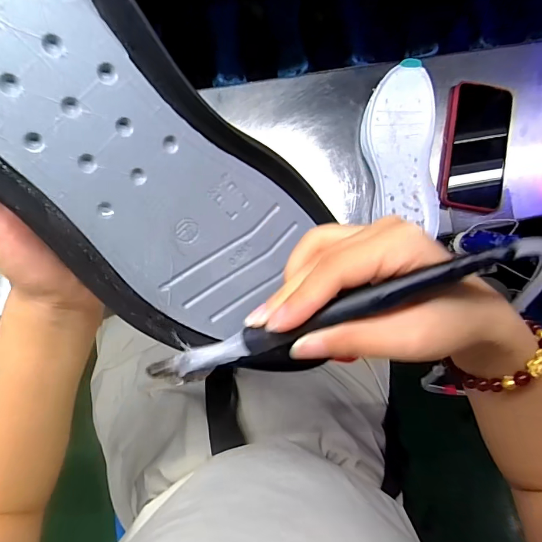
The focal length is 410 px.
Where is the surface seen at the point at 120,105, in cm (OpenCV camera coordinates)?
(-7.2, -7.9, 19.5)

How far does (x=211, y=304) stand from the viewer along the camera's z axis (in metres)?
0.253

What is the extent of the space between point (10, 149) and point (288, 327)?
146 mm

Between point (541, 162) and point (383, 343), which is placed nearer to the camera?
point (383, 343)

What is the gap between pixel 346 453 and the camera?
36.3 centimetres

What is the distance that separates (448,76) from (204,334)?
49.3cm

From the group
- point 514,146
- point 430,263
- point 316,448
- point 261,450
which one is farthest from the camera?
point 514,146

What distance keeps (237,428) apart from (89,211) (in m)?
0.242

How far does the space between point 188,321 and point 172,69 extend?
0.137m

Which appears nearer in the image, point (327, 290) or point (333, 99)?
point (327, 290)

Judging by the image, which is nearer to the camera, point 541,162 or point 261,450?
point 261,450

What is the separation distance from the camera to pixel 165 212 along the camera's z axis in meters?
0.225

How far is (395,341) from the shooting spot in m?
0.187

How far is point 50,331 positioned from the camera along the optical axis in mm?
235

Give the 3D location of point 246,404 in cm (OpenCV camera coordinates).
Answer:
(-2.3, 12.5, 38.2)

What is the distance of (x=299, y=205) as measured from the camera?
0.853ft

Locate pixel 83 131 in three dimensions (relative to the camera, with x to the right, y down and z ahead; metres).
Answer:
(-0.088, -0.065, 0.191)

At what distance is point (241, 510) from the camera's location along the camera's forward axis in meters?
0.236

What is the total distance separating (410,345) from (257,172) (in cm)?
13.0

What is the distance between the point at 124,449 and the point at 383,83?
525 mm

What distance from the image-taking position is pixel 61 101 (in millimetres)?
183

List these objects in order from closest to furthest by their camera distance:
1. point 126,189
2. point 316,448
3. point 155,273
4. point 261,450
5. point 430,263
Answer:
point 430,263
point 126,189
point 155,273
point 261,450
point 316,448

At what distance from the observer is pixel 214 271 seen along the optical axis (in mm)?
249
